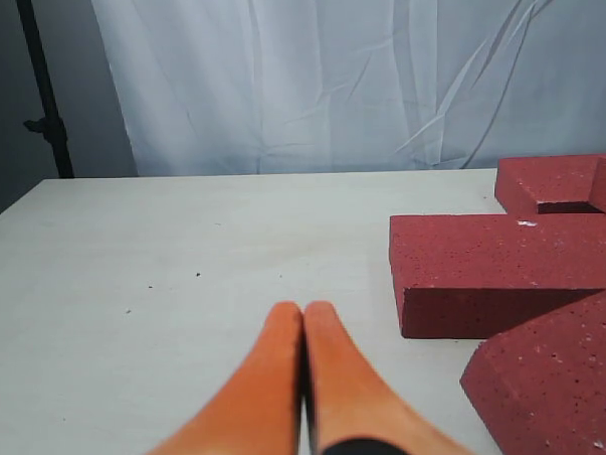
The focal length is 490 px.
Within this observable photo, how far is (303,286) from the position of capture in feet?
1.55

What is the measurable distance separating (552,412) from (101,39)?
69.2cm

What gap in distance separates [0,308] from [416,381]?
1.231 feet

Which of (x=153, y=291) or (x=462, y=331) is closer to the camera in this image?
(x=462, y=331)

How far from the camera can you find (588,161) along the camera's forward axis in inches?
22.55

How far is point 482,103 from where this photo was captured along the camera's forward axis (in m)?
0.70

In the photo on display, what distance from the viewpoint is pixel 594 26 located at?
0.64 m

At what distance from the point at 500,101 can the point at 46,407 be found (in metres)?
0.65

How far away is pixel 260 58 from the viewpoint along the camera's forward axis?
2.240ft

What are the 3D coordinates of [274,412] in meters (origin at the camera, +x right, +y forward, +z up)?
(-0.004, 0.073, -0.027)

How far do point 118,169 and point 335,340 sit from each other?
760 millimetres

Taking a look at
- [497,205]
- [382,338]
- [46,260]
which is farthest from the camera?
[497,205]

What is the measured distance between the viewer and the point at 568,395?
25.6 cm

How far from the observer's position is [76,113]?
74.8 cm

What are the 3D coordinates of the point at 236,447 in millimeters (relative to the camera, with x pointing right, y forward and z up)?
(-8, 64, -28)

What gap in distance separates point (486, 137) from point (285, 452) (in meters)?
0.73

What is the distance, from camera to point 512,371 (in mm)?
272

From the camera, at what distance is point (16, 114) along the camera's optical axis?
76.2 centimetres

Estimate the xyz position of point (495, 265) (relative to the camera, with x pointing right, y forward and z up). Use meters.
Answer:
(0.153, 0.399, -0.030)

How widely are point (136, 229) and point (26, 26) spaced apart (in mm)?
326

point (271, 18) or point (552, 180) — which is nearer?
point (552, 180)

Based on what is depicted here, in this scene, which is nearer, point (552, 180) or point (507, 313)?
point (507, 313)

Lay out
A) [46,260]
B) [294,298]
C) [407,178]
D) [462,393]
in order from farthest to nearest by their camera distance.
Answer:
[407,178], [46,260], [294,298], [462,393]
